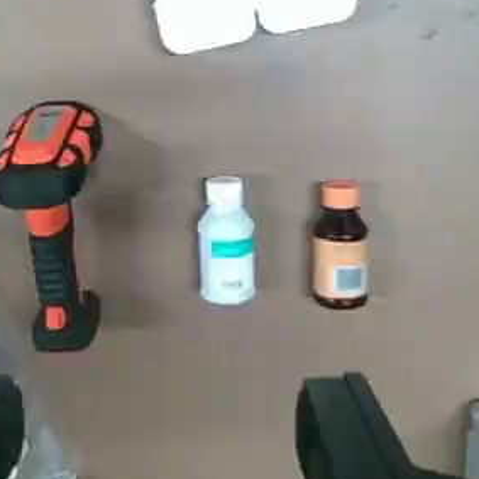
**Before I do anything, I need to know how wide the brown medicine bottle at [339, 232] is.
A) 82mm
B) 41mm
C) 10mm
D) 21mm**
B

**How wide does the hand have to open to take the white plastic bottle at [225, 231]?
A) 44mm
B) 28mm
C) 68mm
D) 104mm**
A

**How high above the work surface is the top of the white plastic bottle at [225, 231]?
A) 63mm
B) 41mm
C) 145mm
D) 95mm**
B

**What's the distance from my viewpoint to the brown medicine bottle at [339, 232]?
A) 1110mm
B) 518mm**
B

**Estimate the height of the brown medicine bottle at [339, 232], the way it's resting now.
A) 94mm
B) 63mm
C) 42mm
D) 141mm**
C

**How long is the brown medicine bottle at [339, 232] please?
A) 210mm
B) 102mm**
B

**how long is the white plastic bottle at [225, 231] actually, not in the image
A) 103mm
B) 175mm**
A

